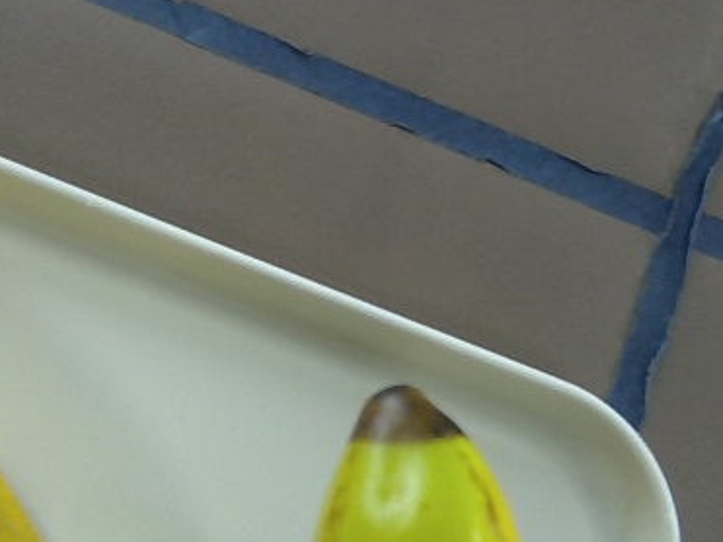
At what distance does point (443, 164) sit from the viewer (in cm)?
21.7

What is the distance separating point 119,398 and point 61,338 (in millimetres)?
19

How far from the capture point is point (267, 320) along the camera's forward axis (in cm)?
20.3

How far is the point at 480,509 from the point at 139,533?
0.312 feet

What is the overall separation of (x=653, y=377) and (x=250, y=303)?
95 mm

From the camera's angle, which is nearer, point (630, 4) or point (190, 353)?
point (190, 353)

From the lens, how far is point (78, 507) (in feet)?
0.63

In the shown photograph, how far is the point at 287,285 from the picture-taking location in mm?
199

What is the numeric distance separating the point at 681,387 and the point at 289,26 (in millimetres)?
127

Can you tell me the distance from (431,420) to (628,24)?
0.457ft

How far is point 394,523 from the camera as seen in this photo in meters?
0.12

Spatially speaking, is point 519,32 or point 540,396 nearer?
point 540,396

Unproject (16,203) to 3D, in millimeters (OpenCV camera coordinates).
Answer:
(-77, -15, 201)

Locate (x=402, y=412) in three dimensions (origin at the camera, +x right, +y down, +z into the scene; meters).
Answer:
(0.006, 0.021, 0.134)

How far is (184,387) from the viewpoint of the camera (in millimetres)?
199

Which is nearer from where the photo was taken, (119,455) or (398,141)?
(119,455)

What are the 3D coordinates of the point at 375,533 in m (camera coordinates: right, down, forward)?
(0.002, 0.035, 0.123)

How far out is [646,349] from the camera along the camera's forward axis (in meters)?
0.21

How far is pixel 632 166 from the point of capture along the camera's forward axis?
8.74 inches

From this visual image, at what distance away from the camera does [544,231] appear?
0.710ft

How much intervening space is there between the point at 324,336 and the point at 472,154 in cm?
5.7
